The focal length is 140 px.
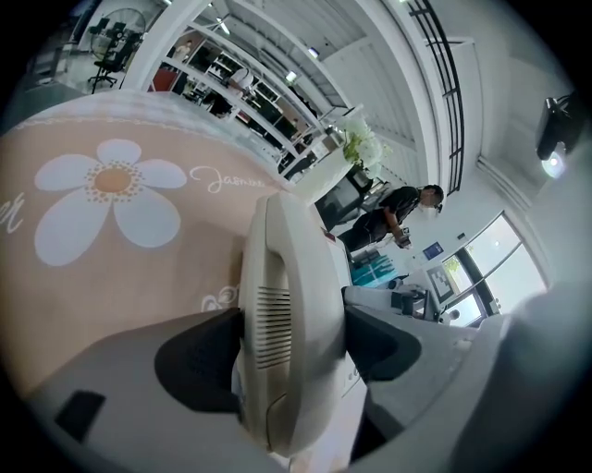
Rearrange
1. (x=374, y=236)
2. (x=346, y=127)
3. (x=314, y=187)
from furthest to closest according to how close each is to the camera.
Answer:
(x=374, y=236) → (x=314, y=187) → (x=346, y=127)

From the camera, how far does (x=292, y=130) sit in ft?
6.140

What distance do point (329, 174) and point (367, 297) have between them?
26.8 centimetres

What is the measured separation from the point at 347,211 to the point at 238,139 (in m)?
1.571

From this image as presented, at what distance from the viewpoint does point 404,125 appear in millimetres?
1648

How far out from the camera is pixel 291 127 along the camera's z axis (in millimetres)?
1831

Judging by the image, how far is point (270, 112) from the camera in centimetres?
161.0

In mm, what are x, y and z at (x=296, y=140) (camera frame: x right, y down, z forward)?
(17, -1334, 1759)

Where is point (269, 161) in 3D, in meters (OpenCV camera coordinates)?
(-0.353, -1.019, 1.779)

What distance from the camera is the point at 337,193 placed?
1.006 meters

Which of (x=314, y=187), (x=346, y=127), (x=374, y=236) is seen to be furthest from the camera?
(x=374, y=236)

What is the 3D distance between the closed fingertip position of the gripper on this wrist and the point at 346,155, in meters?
0.310

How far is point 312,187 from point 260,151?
6.073 ft

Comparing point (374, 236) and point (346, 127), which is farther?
point (374, 236)

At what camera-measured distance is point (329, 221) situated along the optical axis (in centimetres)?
113.5

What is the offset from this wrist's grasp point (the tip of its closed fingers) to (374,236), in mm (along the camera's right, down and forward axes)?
(714, -42, 1069)

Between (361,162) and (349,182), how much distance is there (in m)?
0.785

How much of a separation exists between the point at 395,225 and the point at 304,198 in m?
1.101

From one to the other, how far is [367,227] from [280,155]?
1622mm

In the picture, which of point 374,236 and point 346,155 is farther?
point 374,236

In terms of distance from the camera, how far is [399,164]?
9.009ft

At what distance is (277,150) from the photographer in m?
2.027

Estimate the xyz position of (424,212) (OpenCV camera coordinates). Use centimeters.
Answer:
(260.3, -44.4, 221.5)

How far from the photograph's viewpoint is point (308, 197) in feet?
1.122
